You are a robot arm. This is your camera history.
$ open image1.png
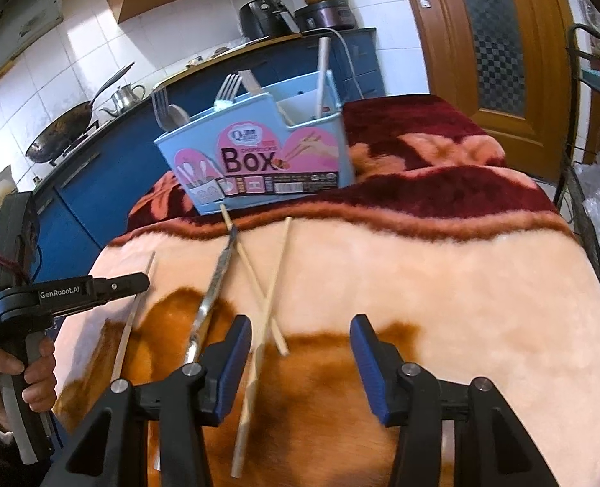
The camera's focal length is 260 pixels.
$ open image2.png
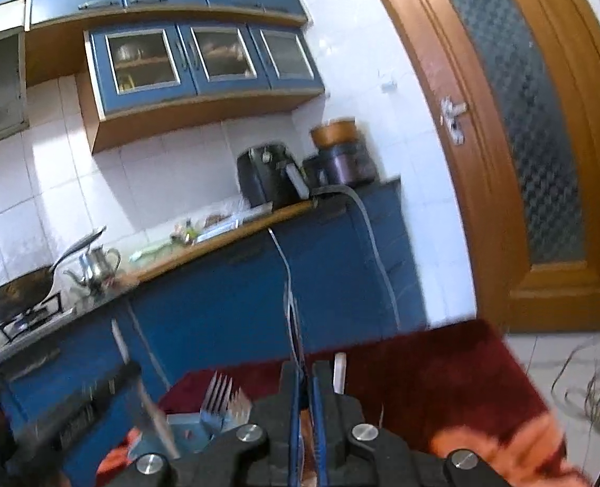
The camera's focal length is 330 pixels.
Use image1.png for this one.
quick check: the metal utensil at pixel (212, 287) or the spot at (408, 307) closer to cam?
The spot at (408, 307)
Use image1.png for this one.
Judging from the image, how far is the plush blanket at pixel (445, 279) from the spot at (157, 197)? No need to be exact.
Roughly 43 centimetres
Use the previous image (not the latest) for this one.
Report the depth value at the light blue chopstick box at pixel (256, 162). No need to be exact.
Roughly 23 centimetres
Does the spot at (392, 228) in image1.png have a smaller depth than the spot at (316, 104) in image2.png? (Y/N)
Y
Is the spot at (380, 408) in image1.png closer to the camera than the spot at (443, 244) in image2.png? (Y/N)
Y
